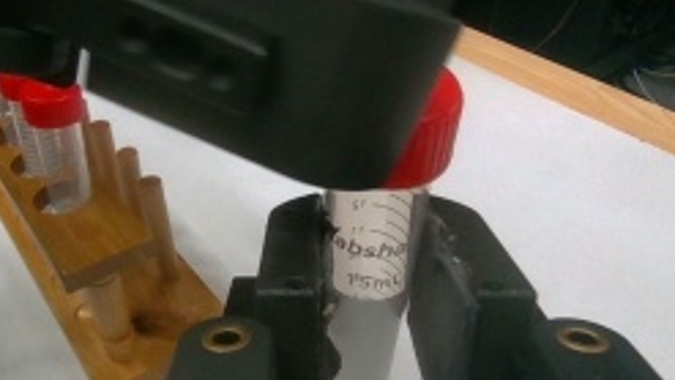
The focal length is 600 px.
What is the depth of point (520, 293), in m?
0.09
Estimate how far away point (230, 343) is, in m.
0.09
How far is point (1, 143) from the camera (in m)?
0.28
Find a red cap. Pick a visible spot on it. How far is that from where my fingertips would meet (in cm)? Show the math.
Where the fingertips would meet: pixel (357, 260), depth ≈ 11.2 cm
Red cap: pixel (424, 157), depth ≈ 9.0 cm
Ahead = object depth − fingertip depth = 9.0 − 11.2 = -2.2 cm
Right of the fingertips ≈ 0.9 cm
Down from the fingertips ≈ -1.7 cm
Distance = √(ahead² + right² + down²) = √((-2.2)² + 0.9² + (-1.7)²) = 2.9 cm
